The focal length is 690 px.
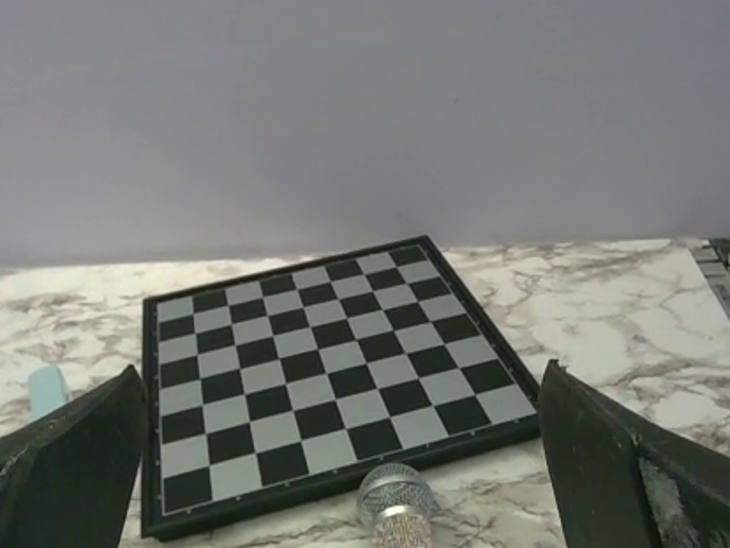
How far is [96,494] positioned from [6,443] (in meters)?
0.023

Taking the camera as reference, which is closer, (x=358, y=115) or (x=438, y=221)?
(x=358, y=115)

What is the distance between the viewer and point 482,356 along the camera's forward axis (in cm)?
59.1

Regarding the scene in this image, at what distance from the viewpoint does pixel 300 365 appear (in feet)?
1.994

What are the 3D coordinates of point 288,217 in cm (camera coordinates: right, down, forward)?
(-8.8, -6.4, 80.1)

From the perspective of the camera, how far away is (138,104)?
741mm

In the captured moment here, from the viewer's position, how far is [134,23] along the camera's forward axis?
0.693 meters

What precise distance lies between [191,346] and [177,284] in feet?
0.519

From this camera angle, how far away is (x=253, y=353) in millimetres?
630

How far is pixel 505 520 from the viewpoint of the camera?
1.543 feet

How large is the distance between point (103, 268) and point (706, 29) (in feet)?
2.302

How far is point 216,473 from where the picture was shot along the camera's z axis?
0.509 m

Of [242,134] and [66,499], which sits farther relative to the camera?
[242,134]

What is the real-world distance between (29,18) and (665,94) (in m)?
0.639

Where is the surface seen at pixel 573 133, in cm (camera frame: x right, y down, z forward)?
(21.5, -14.5, 71.7)

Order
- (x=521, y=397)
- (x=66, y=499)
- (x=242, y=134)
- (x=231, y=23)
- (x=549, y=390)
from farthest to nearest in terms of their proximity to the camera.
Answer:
(x=242, y=134)
(x=231, y=23)
(x=521, y=397)
(x=549, y=390)
(x=66, y=499)

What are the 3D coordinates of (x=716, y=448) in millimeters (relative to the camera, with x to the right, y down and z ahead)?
(261, 129, 504)

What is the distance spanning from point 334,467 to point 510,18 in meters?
0.444

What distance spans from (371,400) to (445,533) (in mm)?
127

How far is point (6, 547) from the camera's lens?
9.1 centimetres

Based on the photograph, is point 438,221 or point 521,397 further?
point 438,221

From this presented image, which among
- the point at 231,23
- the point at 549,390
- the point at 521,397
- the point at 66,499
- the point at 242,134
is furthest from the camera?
the point at 242,134

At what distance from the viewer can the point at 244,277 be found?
29.34 inches
